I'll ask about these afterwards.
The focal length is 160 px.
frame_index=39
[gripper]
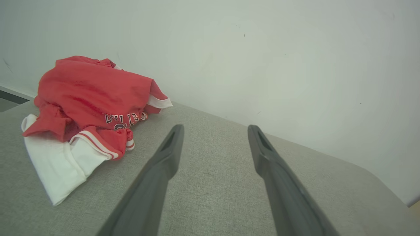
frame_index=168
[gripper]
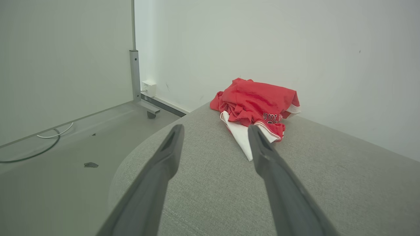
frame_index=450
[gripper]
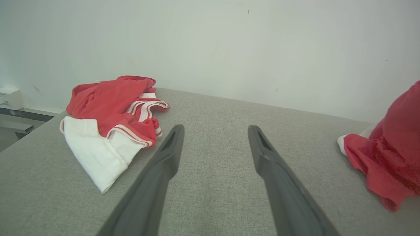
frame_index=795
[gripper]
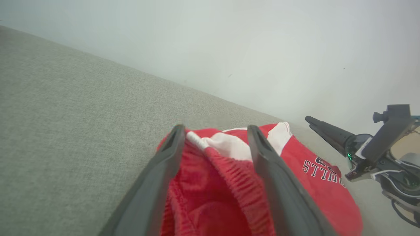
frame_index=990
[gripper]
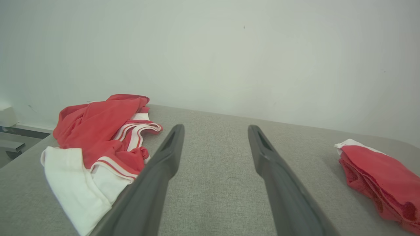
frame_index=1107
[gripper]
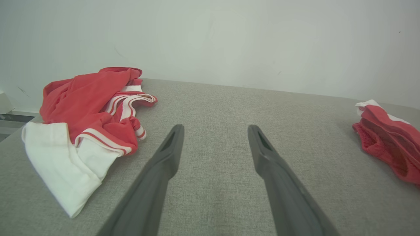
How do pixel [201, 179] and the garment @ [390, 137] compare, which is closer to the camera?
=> Pixel [201, 179]
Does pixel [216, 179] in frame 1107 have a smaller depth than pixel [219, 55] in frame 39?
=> Yep
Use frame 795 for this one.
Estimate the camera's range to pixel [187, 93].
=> 302 millimetres
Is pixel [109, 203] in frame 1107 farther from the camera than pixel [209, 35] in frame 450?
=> Nope
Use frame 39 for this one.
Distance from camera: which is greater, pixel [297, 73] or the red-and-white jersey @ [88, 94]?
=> Pixel [297, 73]
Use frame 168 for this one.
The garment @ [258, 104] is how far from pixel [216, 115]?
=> 123 millimetres
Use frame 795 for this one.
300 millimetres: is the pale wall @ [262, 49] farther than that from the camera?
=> Yep
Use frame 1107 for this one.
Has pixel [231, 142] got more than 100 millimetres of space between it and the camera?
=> Yep
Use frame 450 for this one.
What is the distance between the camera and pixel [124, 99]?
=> 315 millimetres
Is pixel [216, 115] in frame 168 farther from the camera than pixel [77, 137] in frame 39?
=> Yep
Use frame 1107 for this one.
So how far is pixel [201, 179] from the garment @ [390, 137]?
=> 268 millimetres
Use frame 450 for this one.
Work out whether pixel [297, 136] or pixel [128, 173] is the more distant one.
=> Pixel [297, 136]
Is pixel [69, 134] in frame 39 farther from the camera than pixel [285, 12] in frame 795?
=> Nope
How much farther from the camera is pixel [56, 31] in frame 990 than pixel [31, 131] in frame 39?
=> 365 millimetres
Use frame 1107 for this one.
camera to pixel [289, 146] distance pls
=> 236 millimetres
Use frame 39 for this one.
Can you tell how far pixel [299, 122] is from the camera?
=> 703 millimetres
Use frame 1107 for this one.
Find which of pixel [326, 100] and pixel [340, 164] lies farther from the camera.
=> Pixel [326, 100]
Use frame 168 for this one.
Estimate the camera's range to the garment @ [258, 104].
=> 370 millimetres
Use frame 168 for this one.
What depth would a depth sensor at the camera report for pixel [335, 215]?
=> 232 millimetres
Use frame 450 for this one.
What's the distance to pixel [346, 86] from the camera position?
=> 643 millimetres
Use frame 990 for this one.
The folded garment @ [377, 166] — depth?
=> 248 millimetres
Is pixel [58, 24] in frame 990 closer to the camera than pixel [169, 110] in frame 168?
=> Yep
